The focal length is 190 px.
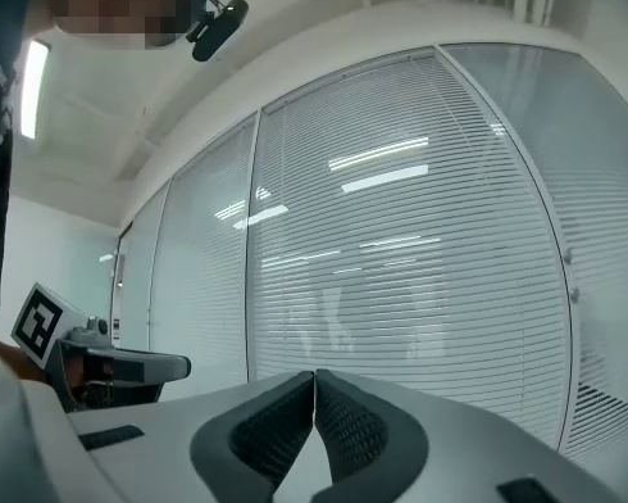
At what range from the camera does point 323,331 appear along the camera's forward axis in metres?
0.626

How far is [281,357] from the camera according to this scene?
2.206 ft

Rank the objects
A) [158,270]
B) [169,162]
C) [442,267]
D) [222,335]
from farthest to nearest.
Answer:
1. [169,162]
2. [158,270]
3. [222,335]
4. [442,267]

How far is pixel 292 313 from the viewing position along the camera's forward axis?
698mm

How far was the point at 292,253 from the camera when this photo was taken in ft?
2.520

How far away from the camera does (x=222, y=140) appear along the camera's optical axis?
134.7cm

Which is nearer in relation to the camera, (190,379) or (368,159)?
(368,159)

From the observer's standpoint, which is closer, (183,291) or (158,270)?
(183,291)

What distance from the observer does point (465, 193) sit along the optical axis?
523mm

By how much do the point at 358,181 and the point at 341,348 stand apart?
60.6 cm

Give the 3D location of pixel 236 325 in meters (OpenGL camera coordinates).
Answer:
(-0.353, -0.326, -0.800)

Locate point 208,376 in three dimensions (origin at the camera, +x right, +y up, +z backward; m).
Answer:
(-0.561, -0.637, -0.815)

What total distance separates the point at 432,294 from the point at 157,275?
1.820m

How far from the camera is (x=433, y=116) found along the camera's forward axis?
0.641m

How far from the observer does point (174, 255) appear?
1.224m

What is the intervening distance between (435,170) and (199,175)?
153.2cm

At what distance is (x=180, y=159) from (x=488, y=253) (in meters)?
2.417

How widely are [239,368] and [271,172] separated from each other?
0.952m

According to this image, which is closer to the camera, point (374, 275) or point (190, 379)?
point (374, 275)

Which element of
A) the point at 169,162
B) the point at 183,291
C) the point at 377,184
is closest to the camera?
the point at 377,184

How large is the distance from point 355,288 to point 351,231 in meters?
0.199

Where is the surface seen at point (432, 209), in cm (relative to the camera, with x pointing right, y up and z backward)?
(37.7, 14.1, -56.4)

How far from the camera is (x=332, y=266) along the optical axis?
67.6 centimetres
